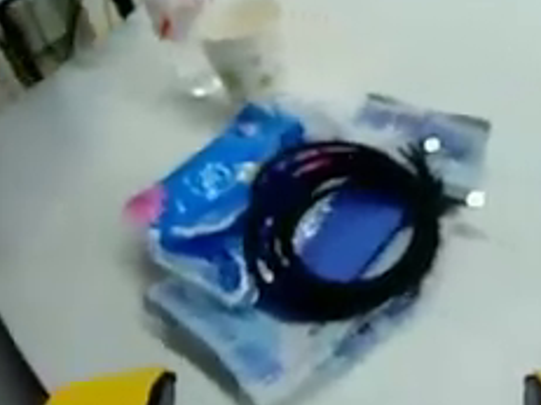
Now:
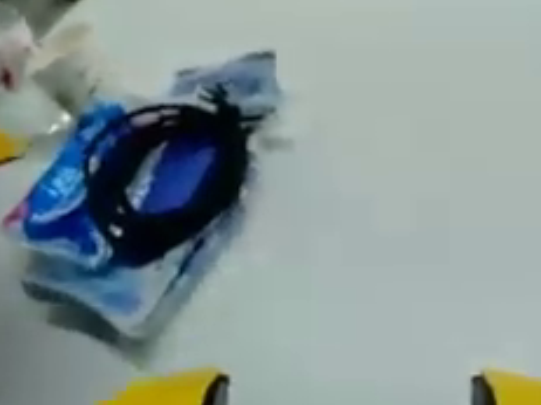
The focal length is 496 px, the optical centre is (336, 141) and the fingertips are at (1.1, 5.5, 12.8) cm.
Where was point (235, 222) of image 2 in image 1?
[408, 311]
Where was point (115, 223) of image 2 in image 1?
[268, 264]
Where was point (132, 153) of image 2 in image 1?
[304, 185]
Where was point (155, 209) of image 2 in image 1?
[322, 268]
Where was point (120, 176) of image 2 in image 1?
[286, 208]
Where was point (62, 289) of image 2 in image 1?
[184, 314]
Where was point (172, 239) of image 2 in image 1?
[334, 311]
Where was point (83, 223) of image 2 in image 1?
[227, 245]
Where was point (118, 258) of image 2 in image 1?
[262, 304]
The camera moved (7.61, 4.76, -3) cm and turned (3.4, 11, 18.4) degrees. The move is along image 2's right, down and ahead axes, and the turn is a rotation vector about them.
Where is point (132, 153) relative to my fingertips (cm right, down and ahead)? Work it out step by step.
Match in image 1: (304, 185)
Lens distortion: too large to triangulate
Depth by eye ≈ 31.7 cm
Right of the camera ≈ -13.9 cm
Down from the camera ≈ 0.8 cm
Offset = (right, down, depth) − fingertips = (-13.9, 0.8, 31.7) − (1.1, 5.5, 12.8) = (-15.0, -4.7, 18.9) cm
Is that point where the fingertips would close? no
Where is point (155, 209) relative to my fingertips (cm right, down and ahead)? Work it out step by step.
Match in image 1: (322, 268)
Lens distortion: too large to triangulate
Depth by eye ≈ 29.0 cm
Right of the camera ≈ -11.2 cm
Down from the camera ≈ 4.2 cm
Offset = (right, down, depth) − fingertips = (-11.2, 4.2, 29.0) − (1.1, 5.5, 12.8) = (-12.3, -1.3, 16.2) cm
Is that point where the fingertips would close? no
